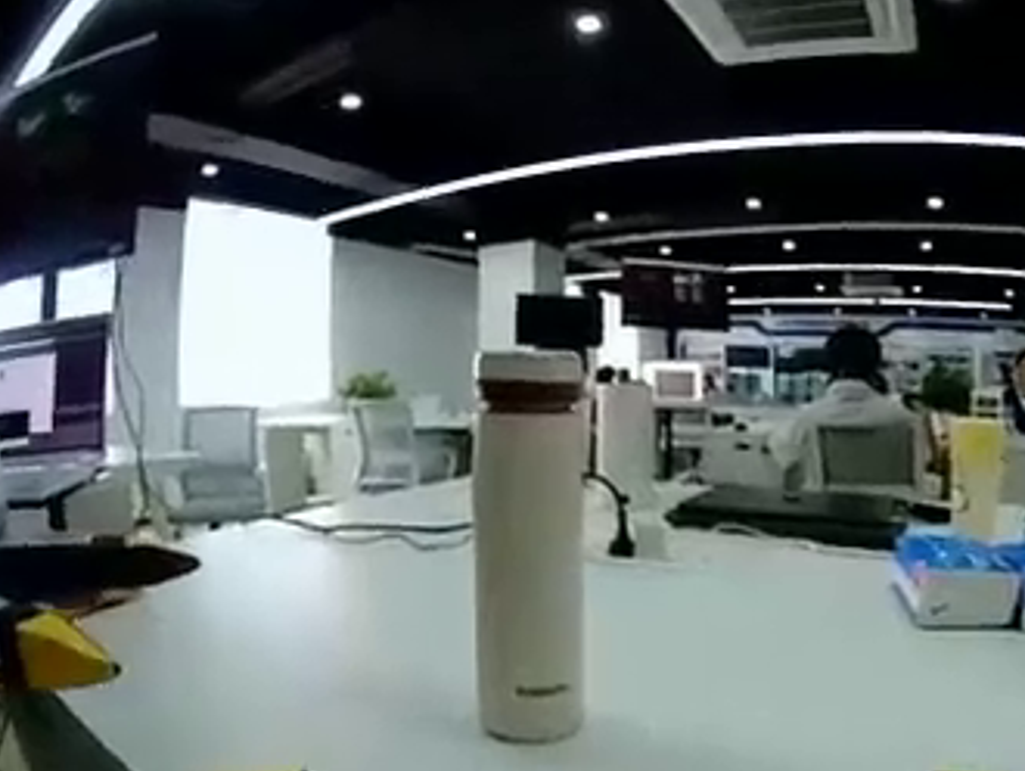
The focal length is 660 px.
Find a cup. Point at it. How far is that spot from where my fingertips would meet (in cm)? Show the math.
Where the fingertips would meet: at (663, 755), depth ~ 12.8 cm
Cup: at (529, 570), depth ~ 35.9 cm
Forward = object depth - fingertip depth = 35.9 - 12.8 = 23.1 cm
Right of the fingertips ~ -5.5 cm
Down from the fingertips ~ -1.0 cm
Distance = sqrt(forward**2 + right**2 + down**2) = sqrt(23.1**2 + (-5.5)**2 + (-1.0)**2) = 23.8 cm
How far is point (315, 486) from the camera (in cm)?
467.2
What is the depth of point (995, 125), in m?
3.24
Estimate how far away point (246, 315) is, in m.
4.84
